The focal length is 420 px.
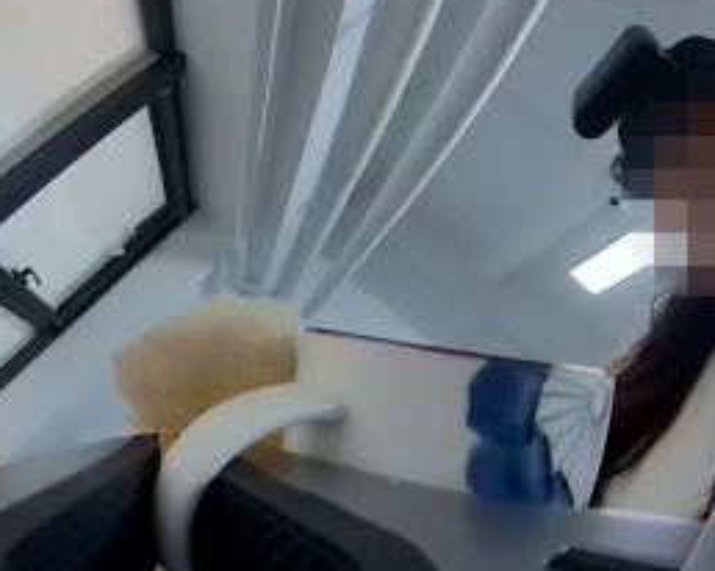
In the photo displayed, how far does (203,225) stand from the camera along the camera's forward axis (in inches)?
68.99

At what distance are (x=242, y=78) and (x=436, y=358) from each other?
1.101 metres

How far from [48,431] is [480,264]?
2.586 metres

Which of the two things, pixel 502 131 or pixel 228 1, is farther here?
pixel 502 131

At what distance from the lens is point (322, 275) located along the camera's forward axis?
2126 mm

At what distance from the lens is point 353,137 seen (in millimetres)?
1359

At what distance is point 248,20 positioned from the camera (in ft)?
2.808

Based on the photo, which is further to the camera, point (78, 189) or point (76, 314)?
point (76, 314)

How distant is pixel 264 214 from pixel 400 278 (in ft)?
3.763

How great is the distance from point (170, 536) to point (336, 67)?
3.960 feet

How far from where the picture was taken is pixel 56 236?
1.086 m

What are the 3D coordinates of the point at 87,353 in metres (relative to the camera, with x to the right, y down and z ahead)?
(-1.032, 0.305, 1.426)

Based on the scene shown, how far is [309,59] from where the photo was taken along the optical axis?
3.507ft

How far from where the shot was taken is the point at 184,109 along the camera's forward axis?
3.982 ft

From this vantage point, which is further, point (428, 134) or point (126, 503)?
point (428, 134)

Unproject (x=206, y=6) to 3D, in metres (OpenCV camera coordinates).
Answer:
(-0.315, -0.688, 0.857)

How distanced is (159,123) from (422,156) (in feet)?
2.951

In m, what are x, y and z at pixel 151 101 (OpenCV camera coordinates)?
(-0.567, -0.547, 1.048)

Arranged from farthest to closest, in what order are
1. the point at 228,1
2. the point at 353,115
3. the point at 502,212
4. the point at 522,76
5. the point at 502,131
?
1. the point at 502,212
2. the point at 502,131
3. the point at 522,76
4. the point at 353,115
5. the point at 228,1

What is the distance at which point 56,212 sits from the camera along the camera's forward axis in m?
1.008

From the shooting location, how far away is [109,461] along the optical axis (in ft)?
0.264

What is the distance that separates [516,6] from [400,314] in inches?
72.78

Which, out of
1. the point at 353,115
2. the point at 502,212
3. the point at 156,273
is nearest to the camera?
the point at 353,115
